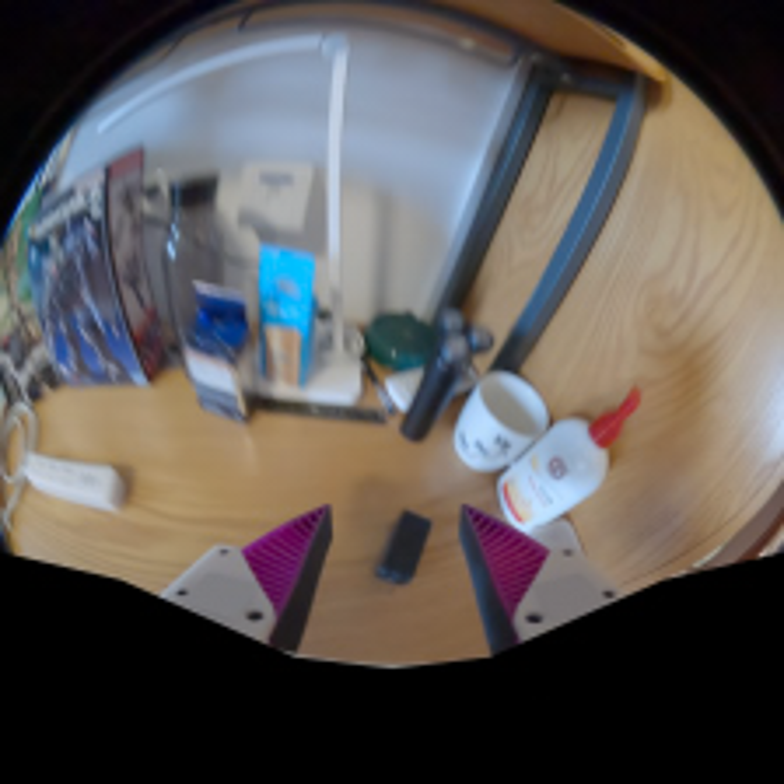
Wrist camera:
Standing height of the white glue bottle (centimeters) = 16.8
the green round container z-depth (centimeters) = 44.4
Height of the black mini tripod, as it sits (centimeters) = 16.1
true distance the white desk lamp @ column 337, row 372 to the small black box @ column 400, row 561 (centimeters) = 23.7
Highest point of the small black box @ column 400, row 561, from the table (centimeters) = 4.1
